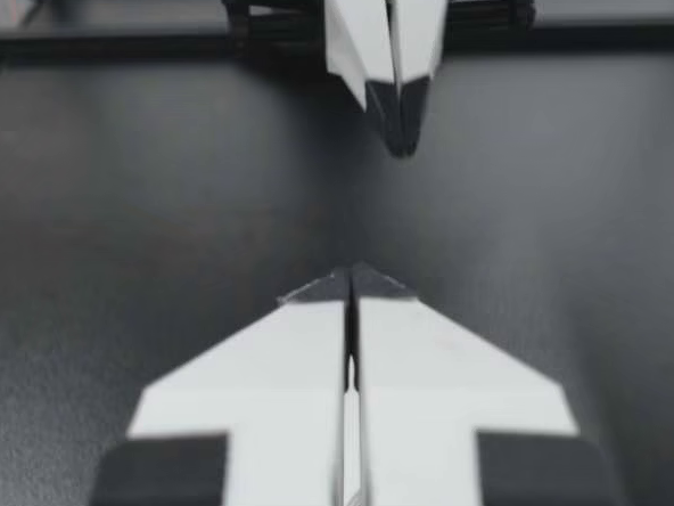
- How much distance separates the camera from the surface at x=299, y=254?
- 44.3 cm
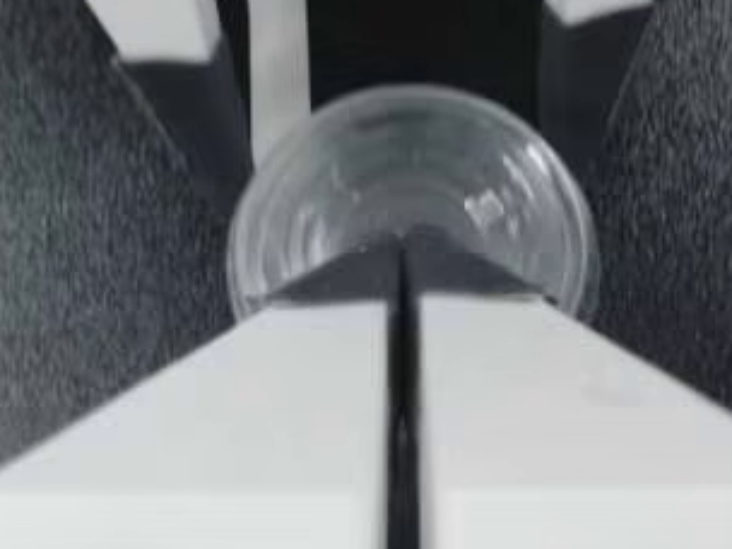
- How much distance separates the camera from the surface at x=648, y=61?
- 22.7 cm
